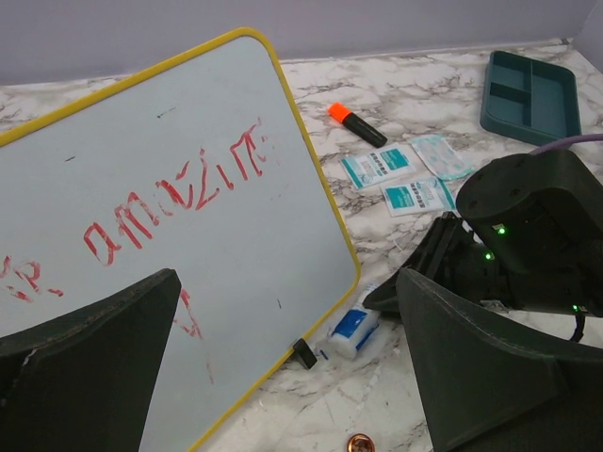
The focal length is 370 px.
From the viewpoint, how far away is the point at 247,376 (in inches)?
13.37

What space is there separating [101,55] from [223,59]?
44.0cm

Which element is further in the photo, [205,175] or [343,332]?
[343,332]

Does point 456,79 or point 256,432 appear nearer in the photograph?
point 256,432

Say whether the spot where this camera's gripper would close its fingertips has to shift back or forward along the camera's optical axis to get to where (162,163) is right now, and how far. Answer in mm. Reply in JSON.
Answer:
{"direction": "forward", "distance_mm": 114}

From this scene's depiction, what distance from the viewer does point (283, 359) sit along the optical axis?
36.3cm

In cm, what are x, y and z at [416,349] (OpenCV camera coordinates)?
(3.8, 4.1, 12.5)

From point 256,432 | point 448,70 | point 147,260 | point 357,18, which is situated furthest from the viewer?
point 448,70

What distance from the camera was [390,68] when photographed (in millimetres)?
685

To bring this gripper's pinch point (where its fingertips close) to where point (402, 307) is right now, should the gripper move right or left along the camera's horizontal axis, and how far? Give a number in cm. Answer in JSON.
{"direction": "right", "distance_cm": 4.4}

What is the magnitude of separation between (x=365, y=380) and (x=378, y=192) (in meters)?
0.254

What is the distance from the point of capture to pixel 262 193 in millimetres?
318

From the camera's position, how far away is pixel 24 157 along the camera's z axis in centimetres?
21.4

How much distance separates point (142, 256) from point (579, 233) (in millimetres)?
286

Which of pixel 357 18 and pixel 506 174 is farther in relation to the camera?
pixel 357 18

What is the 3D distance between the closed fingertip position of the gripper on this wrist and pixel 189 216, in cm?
15.8

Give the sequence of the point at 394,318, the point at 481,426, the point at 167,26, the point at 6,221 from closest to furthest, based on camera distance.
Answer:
the point at 481,426 → the point at 6,221 → the point at 394,318 → the point at 167,26

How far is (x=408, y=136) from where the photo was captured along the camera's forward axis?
1.931 feet

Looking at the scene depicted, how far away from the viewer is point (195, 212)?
283 mm

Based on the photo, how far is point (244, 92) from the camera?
29.2cm

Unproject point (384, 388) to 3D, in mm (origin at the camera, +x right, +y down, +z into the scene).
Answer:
(83, 163, 380)

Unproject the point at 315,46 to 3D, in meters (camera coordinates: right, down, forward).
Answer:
(0.019, -0.340, 0.678)

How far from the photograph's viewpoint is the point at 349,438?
1.159ft

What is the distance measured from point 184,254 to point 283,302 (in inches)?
4.36

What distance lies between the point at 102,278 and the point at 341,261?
226mm

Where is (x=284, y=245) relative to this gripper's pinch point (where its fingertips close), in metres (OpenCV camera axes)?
(-0.012, -0.005, 0.192)

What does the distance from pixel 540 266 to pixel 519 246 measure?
22 mm
